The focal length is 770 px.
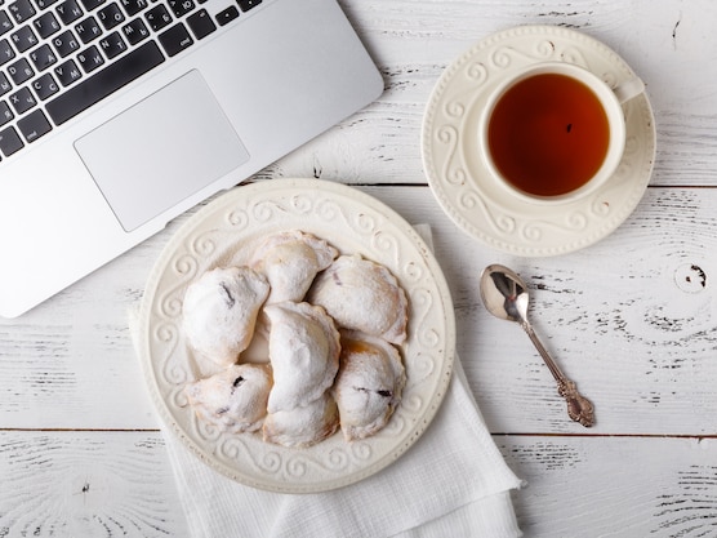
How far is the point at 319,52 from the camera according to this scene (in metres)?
0.82

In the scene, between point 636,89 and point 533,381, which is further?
point 533,381

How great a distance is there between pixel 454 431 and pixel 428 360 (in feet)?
0.30

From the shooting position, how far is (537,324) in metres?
0.89

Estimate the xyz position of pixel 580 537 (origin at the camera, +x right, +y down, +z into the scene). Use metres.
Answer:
(0.26, 0.31, 0.91)

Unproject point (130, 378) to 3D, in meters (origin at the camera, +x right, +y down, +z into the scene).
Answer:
(-0.26, 0.13, 0.88)

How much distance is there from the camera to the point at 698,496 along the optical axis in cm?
91

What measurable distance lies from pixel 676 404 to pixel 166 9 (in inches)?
28.3

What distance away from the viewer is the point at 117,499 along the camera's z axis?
89 centimetres

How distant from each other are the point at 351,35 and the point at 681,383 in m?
0.55

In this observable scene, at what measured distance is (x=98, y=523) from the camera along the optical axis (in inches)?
34.9

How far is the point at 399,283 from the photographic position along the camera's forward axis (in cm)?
83

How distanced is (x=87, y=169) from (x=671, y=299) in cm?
67

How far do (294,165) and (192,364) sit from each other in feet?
0.81

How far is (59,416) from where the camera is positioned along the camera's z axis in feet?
2.90

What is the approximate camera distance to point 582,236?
81 cm

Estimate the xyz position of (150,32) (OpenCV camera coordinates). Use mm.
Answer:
(-217, -246, 802)

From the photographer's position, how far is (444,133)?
2.64 feet

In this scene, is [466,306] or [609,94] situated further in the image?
[466,306]

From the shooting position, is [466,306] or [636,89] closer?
[636,89]

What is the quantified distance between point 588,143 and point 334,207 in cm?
27
